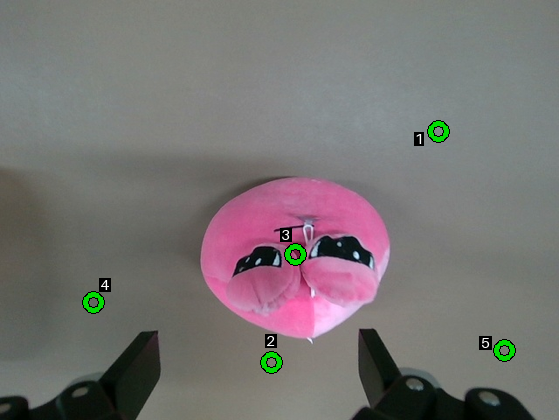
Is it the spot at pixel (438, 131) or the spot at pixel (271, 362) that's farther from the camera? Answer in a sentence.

Of the spot at pixel (438, 131) and the spot at pixel (271, 362), the one sitting further away is the spot at pixel (271, 362).

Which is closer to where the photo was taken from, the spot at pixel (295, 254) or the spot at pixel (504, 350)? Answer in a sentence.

Looking at the spot at pixel (295, 254) and the spot at pixel (504, 350), what sits nearer the lens is the spot at pixel (295, 254).

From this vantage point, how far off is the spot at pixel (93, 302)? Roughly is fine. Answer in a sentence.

From the viewpoint of this photo, the spot at pixel (93, 302) is 434 millimetres away.

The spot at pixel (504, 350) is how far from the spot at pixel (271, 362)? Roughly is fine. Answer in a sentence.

Going straight from the spot at pixel (271, 362) to the spot at pixel (504, 350) covers 304 millimetres.

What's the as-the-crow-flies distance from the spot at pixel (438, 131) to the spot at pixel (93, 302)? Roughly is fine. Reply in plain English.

Straight-line distance, the spot at pixel (438, 131) to the spot at pixel (93, 302): 471 millimetres.

